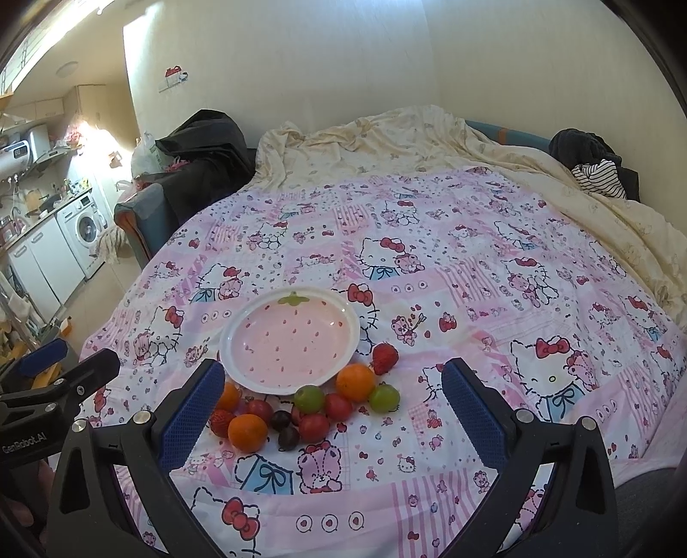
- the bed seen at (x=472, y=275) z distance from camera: 39.0 centimeters.
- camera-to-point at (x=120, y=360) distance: 32.7 centimeters.
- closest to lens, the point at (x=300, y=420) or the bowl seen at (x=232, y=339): The point at (x=300, y=420).
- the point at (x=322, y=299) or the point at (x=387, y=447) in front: The point at (x=387, y=447).
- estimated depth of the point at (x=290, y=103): 131.0 centimeters.
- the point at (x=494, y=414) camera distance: 6.6 centimeters.
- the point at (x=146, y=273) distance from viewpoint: 47.4 centimeters.
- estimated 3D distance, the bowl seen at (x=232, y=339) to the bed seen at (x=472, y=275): 38.8 centimeters.
